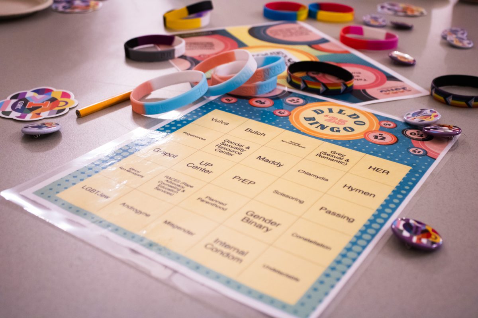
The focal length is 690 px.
Query: Do you know how wide the yellow pencil is in cm?
Result: I'd put it at 0.8 cm.
Query: Which would be longer on a tape measure, the oval pinback button near (416, 234) or the silicone wristband near (172, 100)?
Result: I think the silicone wristband.
Query: Tell me the distance between the camera and the silicone wristband near (172, 100). (Unit: cm)
Result: I'd estimate 62.7 cm.
Query: In the real world, how long is the hot pink wristband near (368, 33) in cm?
Result: Maybe 6.7 cm.
Query: What is the distance between the camera and the hot pink wristband near (368, 33) in cm?
Result: 84.8 cm from the camera.
Query: I'm trying to figure out if the yellow pencil or the oval pinback button near (416, 234) is closer to the camera. Which?
Result: the oval pinback button
